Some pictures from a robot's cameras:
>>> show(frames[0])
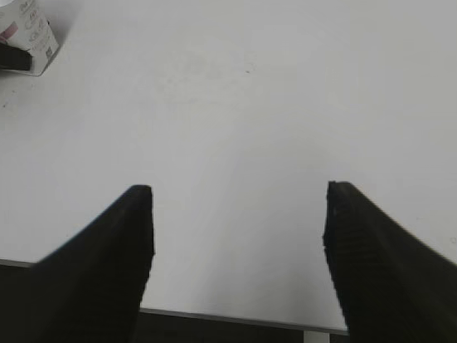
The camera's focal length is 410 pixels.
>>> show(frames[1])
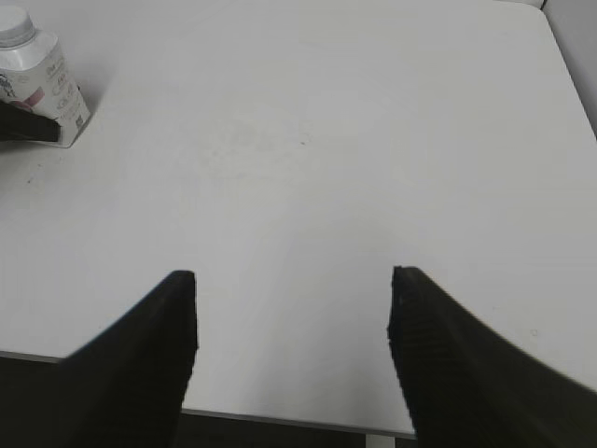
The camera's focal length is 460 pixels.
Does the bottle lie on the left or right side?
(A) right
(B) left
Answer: (B) left
